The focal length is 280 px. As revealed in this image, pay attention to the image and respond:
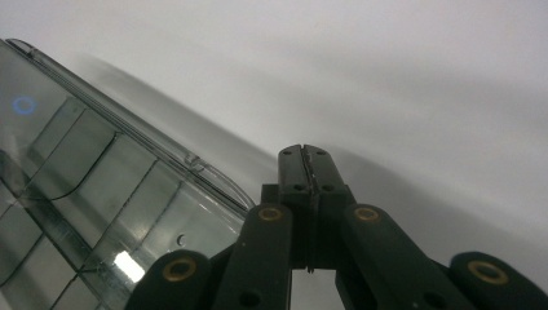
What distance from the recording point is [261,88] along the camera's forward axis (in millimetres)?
151

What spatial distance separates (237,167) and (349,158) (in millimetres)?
54

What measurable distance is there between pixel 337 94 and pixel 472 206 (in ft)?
0.239

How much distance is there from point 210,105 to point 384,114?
3.59 inches

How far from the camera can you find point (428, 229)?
108 mm

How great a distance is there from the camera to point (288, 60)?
152mm

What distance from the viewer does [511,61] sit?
11.9 cm

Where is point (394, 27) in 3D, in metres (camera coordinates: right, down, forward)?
(0.061, -0.064, 0.140)

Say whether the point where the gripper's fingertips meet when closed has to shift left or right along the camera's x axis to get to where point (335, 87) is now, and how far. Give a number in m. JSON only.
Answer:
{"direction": "right", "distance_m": 0.022}

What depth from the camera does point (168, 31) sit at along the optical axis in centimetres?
18.6

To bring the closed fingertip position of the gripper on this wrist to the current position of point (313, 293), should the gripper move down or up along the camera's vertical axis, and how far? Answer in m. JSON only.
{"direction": "down", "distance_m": 0.047}

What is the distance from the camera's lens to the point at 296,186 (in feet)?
0.268

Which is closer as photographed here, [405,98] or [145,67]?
[405,98]

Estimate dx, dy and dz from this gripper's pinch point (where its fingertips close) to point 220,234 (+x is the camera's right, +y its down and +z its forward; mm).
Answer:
(-32, 28, 9)

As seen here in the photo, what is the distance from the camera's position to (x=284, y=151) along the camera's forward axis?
0.337 ft

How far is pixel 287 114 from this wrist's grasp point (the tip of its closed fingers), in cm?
4.0

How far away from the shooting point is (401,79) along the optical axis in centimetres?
13.1

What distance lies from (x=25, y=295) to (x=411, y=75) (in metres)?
0.222

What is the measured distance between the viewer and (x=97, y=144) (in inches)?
6.75

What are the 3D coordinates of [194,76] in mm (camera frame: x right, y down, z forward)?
(-47, -46, 167)

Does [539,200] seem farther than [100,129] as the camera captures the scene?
No

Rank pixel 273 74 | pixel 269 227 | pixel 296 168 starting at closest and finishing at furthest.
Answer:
pixel 269 227 → pixel 296 168 → pixel 273 74

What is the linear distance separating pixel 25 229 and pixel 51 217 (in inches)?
0.66

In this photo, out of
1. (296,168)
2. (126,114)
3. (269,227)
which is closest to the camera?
(269,227)

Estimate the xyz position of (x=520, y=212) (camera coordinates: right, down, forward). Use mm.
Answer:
(90, 21, 101)

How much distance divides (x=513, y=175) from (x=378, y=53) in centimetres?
7.7

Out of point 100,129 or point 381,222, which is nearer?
point 381,222
